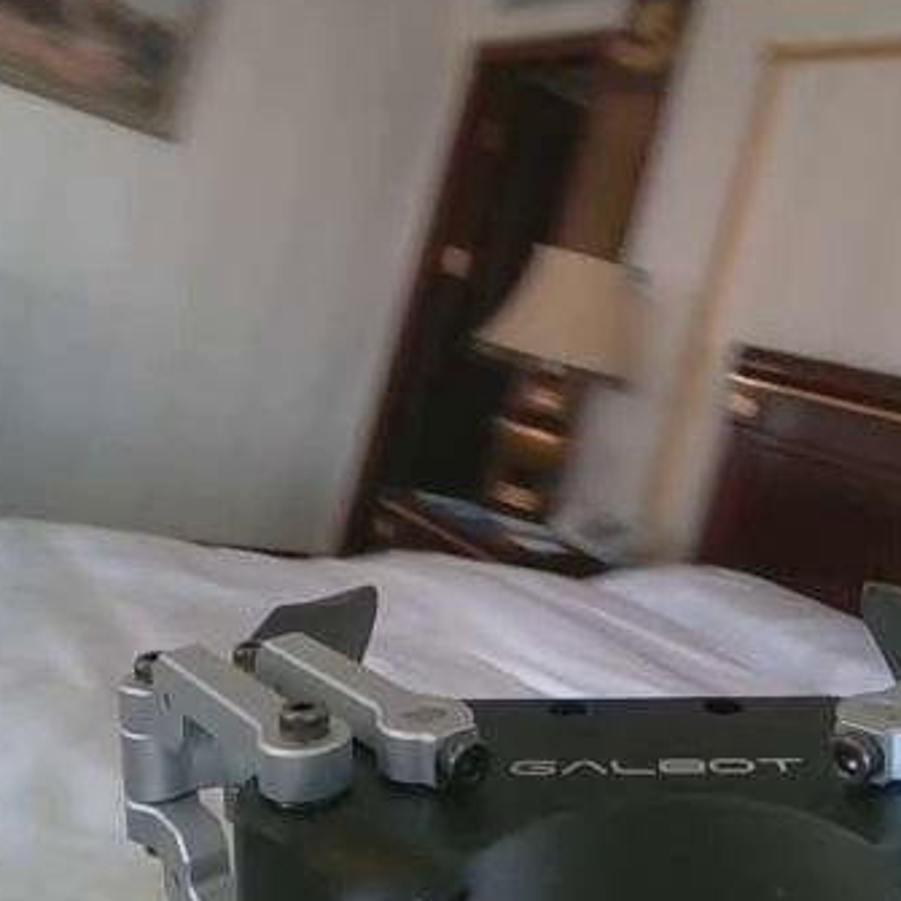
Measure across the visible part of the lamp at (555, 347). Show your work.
True size ≈ 64.9 cm
Endpoints: (492, 456), (606, 261)
Size in the image = √((606 − 492)² + (456 − 261)²) = 226 px
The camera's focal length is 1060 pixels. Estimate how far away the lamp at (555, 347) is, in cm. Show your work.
Depth = focal length × true size ÷ size in the image = 1060 × 64.9 ÷ 226 = 304.4 cm
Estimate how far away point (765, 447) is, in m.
2.62
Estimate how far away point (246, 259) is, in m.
3.71
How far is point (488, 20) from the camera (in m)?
4.06
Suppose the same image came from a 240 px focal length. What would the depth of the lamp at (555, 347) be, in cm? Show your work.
Depth = focal length × true size ÷ size in the image = 240 × 64.9 ÷ 226 = 68.9 cm
